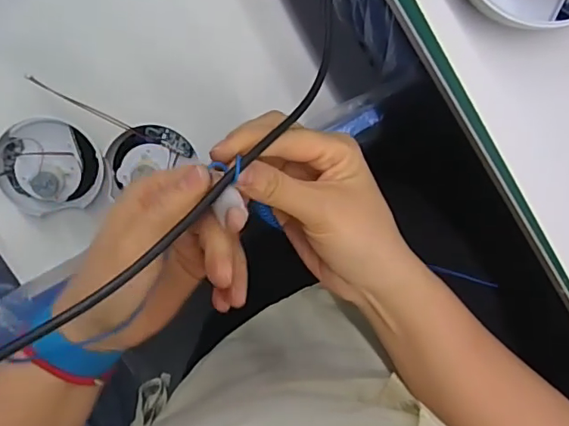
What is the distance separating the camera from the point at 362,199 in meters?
0.286

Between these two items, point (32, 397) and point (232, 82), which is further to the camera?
point (232, 82)

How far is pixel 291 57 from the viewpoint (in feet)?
1.944

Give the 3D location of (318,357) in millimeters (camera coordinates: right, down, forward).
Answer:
(25, 107, 384)

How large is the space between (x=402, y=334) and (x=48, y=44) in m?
0.479

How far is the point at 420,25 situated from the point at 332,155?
0.380 ft

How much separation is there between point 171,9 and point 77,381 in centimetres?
42.6

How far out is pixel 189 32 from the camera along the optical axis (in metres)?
0.581

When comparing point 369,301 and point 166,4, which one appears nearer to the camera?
point 369,301

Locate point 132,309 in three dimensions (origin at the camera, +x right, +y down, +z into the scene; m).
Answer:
(-0.080, 0.050, 0.272)

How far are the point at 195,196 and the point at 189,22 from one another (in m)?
0.392

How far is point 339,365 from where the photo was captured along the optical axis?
37.6 centimetres

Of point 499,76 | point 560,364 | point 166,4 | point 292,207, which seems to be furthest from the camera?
point 166,4

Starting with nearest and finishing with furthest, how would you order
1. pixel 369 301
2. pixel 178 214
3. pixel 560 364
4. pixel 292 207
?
pixel 178 214
pixel 292 207
pixel 369 301
pixel 560 364

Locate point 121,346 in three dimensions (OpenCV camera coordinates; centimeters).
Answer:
(-9.3, 7.6, 29.9)

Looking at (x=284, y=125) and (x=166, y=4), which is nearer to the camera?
(x=284, y=125)

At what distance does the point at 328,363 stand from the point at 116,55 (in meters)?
0.413

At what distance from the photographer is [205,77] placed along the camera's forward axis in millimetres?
599

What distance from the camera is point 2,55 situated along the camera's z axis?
0.549 m

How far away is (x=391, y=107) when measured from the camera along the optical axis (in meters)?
0.491

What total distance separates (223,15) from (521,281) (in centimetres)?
42.2

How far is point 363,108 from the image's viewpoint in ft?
1.645

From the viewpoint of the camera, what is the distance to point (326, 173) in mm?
295
